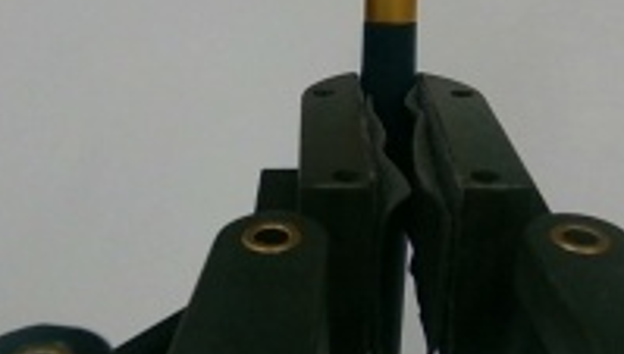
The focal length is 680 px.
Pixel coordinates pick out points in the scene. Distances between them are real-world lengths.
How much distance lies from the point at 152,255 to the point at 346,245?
164mm

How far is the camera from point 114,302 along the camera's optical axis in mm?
229

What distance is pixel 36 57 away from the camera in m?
0.302

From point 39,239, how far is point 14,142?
0.167 feet

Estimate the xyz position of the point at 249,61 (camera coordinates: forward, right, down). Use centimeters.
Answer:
(26.5, -2.4, -4.5)

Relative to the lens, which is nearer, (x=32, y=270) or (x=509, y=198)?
(x=509, y=198)

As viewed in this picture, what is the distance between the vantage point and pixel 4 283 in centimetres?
24.7

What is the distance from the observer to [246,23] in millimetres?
276

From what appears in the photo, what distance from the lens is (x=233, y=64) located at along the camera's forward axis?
0.875 ft

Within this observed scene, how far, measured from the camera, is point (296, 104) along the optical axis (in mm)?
248

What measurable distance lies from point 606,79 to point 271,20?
5.09 inches

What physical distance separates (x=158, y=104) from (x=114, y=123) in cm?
1.9

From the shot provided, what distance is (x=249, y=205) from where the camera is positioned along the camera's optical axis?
0.232m

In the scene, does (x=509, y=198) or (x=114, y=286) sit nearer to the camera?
(x=509, y=198)

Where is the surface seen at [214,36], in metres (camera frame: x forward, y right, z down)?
(0.277, -0.039, -0.057)

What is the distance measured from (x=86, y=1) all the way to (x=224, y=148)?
11.8 cm

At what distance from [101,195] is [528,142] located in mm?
152

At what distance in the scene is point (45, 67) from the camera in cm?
29.7

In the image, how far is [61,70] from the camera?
0.294 metres

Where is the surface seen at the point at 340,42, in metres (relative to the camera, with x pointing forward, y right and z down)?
(0.256, 0.011, -0.051)
